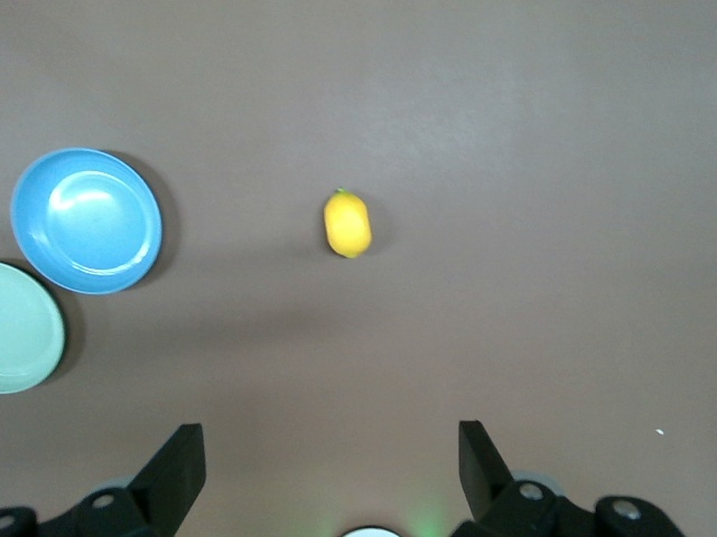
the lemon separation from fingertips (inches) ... 16
